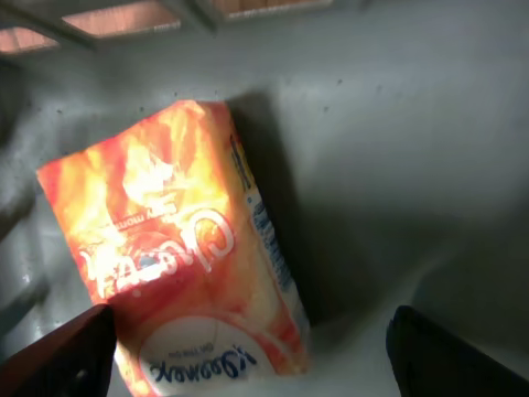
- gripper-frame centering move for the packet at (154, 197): Left 2.2 cm, then up 3.4 cm.
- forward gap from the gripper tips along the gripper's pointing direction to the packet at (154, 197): 0.7 cm.
